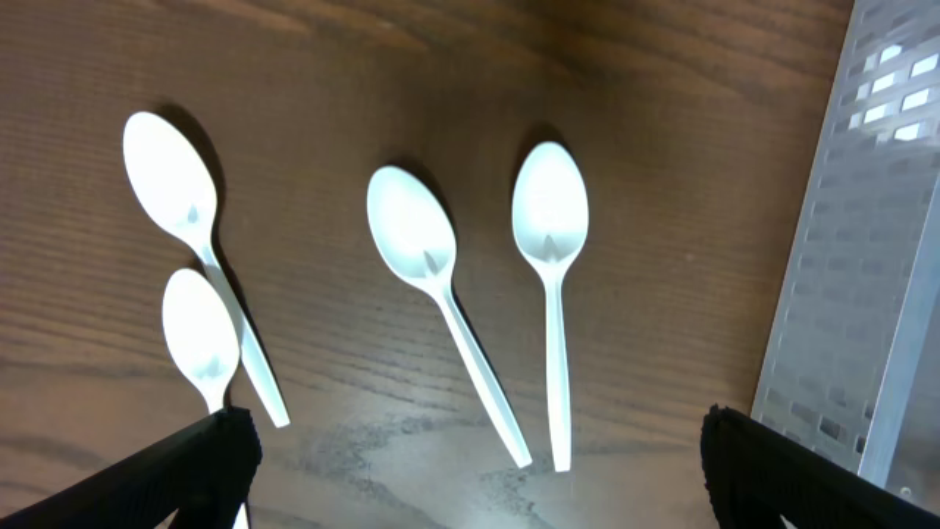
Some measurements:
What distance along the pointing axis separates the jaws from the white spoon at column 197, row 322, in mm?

About 128 mm along the axis.

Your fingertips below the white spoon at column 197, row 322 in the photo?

Yes.

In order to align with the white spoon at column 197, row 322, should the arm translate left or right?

Going by the photo, left.

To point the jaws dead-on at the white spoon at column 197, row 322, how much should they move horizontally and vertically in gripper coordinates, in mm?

It's 137 mm left and 57 mm down in the gripper's frame.

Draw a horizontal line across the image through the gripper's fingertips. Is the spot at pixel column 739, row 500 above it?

No.

